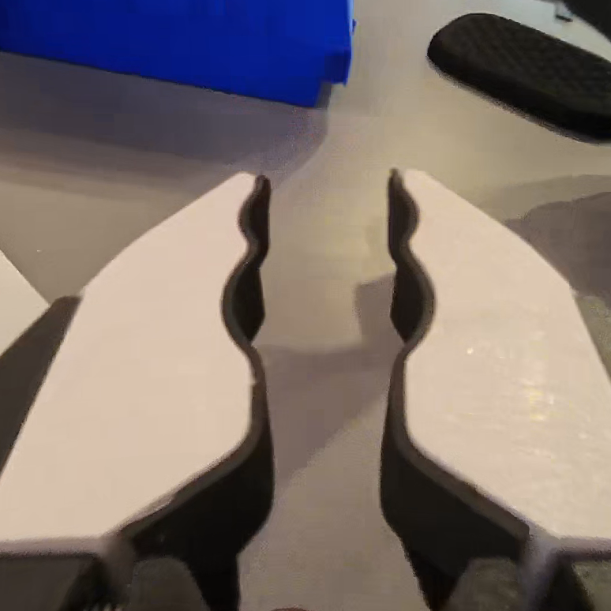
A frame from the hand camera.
> How far is the spot at 437,91 from where the picture was taken? Tell me briefly.
50.1 cm from the camera.
> Tell me if the spot at 328,466 is nearer to the camera than 10 cm.
no
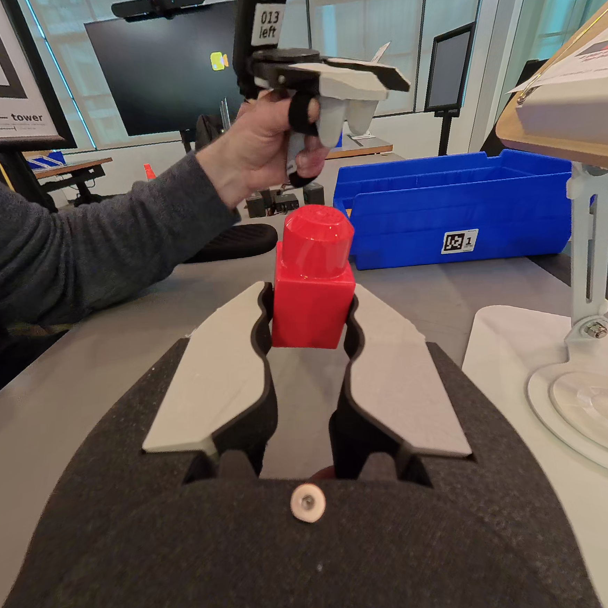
> How far is the spot at 254,200 from where the picture was taken? Tell me briefly.
78.2 cm from the camera.
> Tell me if the spot at 127,60 is nearer to the camera than 200 cm.
no
